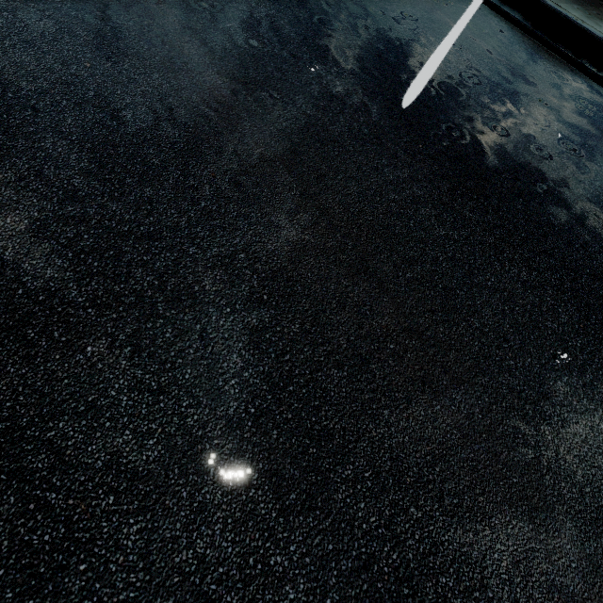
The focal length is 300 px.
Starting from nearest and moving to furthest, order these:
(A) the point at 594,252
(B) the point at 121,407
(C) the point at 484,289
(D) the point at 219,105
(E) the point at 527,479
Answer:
(B) the point at 121,407 → (E) the point at 527,479 → (C) the point at 484,289 → (D) the point at 219,105 → (A) the point at 594,252

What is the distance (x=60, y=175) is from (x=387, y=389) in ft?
6.01

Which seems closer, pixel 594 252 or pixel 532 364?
pixel 532 364

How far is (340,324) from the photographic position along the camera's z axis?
55.2 inches

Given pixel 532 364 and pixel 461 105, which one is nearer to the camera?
pixel 532 364

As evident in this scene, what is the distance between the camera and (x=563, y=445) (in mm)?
1357

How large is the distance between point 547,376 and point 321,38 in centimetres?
334

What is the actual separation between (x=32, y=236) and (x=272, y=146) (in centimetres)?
136

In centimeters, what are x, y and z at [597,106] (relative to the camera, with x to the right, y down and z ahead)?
(359, -235, 365)

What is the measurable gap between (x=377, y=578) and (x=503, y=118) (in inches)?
145

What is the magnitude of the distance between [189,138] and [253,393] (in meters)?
1.54

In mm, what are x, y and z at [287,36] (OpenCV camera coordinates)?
(-123, -2393, 2721)

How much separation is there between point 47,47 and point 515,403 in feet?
11.0

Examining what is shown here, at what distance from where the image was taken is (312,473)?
1081 millimetres

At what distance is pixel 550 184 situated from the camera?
8.13 ft

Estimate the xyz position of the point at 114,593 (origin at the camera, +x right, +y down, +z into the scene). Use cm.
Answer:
(-52, 81, 83)

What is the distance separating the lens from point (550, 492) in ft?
4.07

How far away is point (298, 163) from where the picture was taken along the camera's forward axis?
6.22 ft

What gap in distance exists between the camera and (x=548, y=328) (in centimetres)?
169

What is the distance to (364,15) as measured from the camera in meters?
3.39

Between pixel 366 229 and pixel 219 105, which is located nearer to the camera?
pixel 366 229

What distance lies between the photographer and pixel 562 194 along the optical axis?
8.01 feet

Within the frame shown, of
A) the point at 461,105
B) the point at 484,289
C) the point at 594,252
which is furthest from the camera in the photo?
the point at 461,105
